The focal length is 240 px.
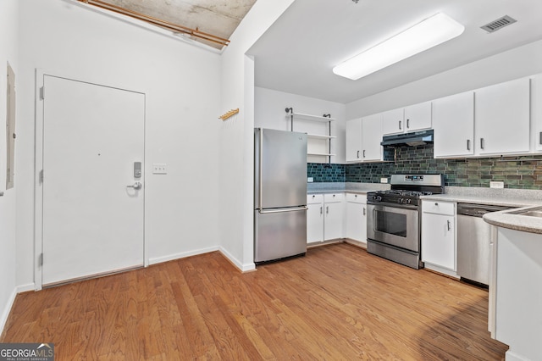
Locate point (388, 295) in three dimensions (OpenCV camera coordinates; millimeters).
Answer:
(1134, 1110, 2314)

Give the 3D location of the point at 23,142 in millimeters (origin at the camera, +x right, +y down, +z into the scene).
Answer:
(-2419, -368, 2338)

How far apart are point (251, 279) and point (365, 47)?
2.91 metres

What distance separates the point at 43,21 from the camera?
242 centimetres

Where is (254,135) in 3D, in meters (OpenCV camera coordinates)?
(-0.21, -0.58, 3.06)

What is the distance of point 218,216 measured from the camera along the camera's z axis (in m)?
3.59

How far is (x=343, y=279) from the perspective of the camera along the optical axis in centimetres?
268

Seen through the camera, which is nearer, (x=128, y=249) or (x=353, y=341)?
(x=353, y=341)

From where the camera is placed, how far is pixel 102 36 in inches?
106

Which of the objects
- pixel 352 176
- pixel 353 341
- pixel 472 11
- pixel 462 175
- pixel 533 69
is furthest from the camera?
pixel 352 176

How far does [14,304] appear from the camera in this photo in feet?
6.93

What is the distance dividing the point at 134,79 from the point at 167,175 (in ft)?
4.04

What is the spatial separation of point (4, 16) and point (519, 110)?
4.67 meters

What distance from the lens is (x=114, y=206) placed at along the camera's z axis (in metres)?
2.80

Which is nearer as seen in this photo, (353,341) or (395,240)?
(353,341)

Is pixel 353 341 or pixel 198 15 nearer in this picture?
pixel 353 341

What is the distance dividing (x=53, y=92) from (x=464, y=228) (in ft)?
15.0

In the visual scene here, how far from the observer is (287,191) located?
326 cm

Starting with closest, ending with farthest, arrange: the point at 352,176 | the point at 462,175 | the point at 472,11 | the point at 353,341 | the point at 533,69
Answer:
1. the point at 353,341
2. the point at 472,11
3. the point at 533,69
4. the point at 462,175
5. the point at 352,176

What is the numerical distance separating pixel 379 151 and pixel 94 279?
13.8 ft

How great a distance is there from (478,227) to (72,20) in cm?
481

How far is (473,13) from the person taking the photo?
2111 millimetres

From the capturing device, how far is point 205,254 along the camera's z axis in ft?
11.2
